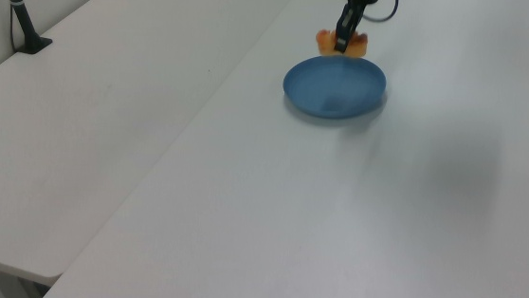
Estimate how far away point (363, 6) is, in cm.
110.2
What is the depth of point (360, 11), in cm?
108.2
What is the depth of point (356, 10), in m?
1.064
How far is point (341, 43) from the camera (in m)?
1.134
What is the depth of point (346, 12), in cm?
106.7
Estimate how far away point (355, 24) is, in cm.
109.8
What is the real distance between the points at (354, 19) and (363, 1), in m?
0.045
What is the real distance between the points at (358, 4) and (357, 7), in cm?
1.0
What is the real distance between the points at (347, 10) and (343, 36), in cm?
5.7
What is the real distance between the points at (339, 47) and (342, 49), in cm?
0.7
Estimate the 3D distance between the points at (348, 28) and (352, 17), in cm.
2.7
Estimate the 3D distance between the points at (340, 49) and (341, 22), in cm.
9.5
